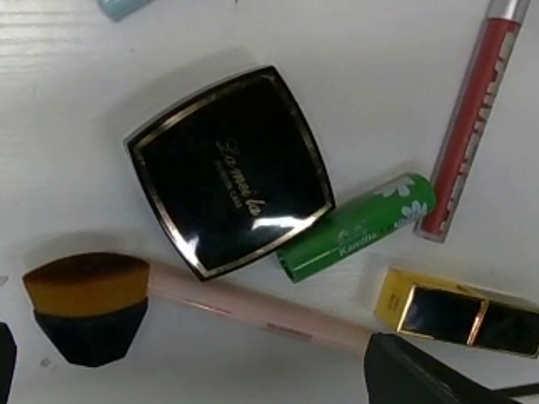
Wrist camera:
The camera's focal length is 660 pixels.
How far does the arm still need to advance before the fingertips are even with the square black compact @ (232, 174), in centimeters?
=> 9.9 cm
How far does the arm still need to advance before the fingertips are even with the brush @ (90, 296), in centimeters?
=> 6.2 cm
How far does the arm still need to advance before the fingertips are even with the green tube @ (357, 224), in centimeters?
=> 9.9 cm
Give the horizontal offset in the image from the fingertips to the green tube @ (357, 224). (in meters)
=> 0.064 m right
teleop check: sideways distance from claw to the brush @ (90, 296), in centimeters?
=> 3.9 cm left
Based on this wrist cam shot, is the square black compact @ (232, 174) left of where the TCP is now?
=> no
